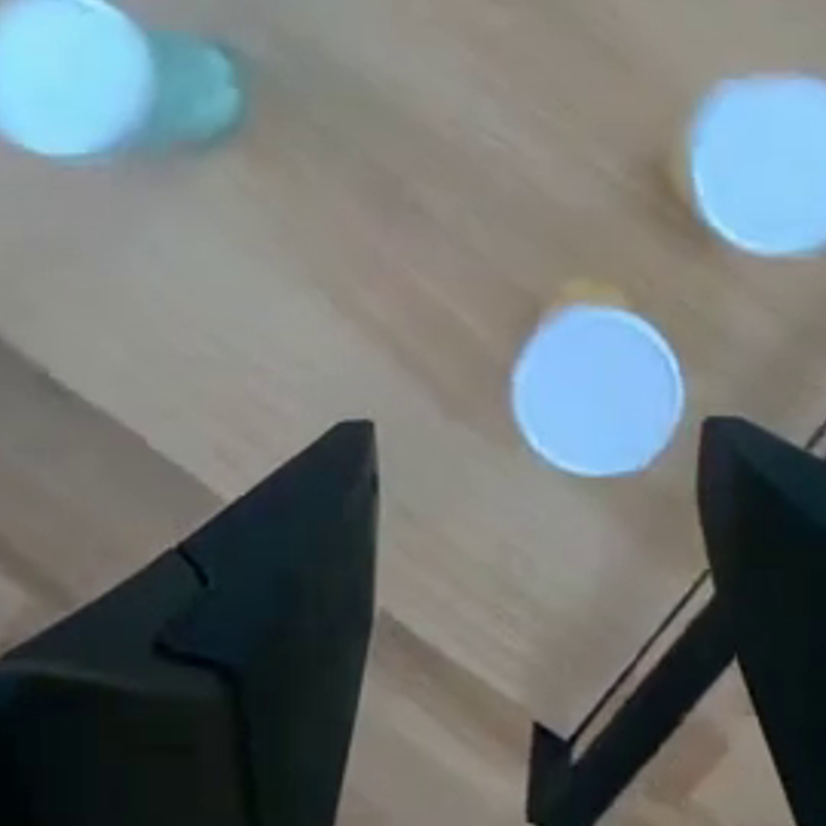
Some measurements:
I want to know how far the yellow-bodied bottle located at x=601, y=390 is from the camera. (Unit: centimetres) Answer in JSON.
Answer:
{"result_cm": 15.2}
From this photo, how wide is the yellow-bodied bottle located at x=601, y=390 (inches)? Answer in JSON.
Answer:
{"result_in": 1.0}
